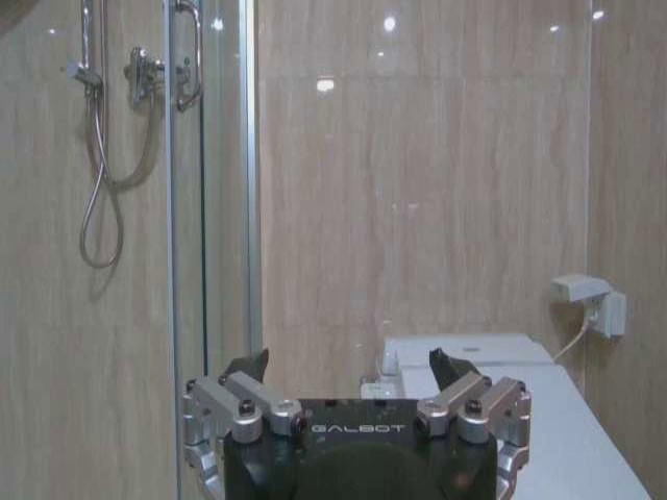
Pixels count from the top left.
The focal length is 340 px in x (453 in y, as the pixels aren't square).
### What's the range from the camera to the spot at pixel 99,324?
99 centimeters.

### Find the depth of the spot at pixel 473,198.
103 centimeters.

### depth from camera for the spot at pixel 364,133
101 centimeters.

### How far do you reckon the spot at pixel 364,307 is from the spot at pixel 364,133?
39 centimeters.

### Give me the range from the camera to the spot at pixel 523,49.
101 centimeters.

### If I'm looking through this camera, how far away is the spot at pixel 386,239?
102 centimeters.

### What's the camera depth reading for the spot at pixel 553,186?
102 centimeters.

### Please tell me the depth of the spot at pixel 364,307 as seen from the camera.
102 centimeters.

